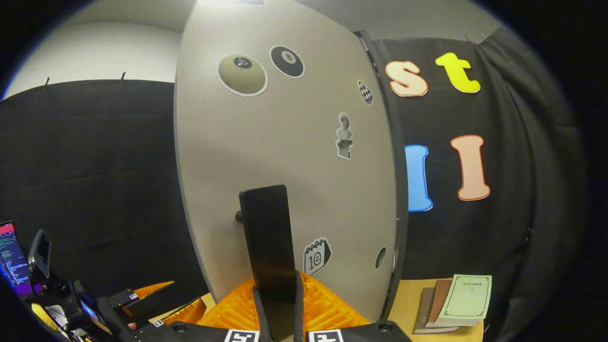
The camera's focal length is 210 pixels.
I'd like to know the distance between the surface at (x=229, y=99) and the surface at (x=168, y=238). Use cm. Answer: 79.0 cm
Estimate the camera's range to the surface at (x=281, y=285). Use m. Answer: 0.100 m
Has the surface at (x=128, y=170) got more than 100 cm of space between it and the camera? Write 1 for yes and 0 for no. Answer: 0
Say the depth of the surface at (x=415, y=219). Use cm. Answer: 70.2 cm
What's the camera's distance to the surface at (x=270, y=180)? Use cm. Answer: 14.0 cm
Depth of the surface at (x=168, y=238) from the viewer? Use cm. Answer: 62.4 cm
